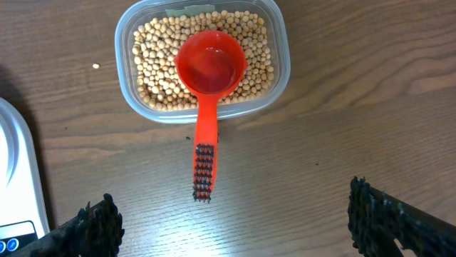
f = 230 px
How far is the white scale at column 23, row 208 beyond where the jaws currently end, along the gripper axis? (in m) Answer in JSON.
Answer:
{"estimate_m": 0.122}
Is the scoop at column 211, row 63 within a radius of 0.3 m around the gripper fingertips? Answer in JSON.
Answer:
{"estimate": true}
How far is the white scale at column 23, row 208 laterally from where the fingertips are? (in m) Answer in JSON. Count right as positive.
Answer:
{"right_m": -0.227}
